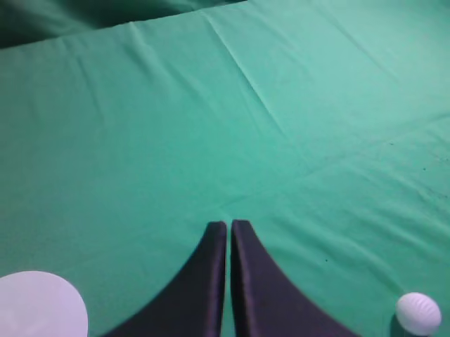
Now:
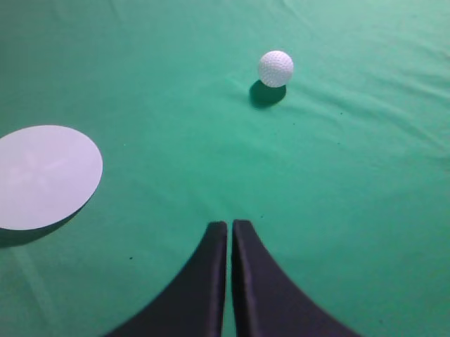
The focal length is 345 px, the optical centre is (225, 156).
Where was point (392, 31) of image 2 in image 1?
[370, 161]
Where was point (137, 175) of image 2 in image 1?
hidden
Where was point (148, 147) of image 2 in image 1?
[136, 296]
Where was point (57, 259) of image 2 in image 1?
out of view
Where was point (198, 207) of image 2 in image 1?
out of view
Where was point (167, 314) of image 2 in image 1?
on the gripper
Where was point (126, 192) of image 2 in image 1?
out of view
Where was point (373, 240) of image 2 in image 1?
out of view
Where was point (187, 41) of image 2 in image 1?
[176, 158]
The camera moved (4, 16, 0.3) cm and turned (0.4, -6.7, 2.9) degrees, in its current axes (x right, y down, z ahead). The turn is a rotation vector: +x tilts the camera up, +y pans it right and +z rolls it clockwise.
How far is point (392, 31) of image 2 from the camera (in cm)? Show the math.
Match in image 1: (370, 161)
Lens distortion: small
With the camera's turn undone = (370, 161) rotated by (-0.4, 6.7, -2.9) degrees = (420, 155)
Disparity in y = 155 − 31 = 124 px
Pixels from centre = 155 − 156 = -1 px
Depth = (focal length × move down − pixels from centre × move ahead) ÷ disparity = (345 × 16 − (-1) × 0.3) ÷ 124 = (5520 − (-0.3)) ÷ 124 = 5520.3 ÷ 124 = 44.5 cm
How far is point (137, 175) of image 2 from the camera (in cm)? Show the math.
Match in image 1: hidden, so can't triangulate
Depth ≈ 34.3 cm
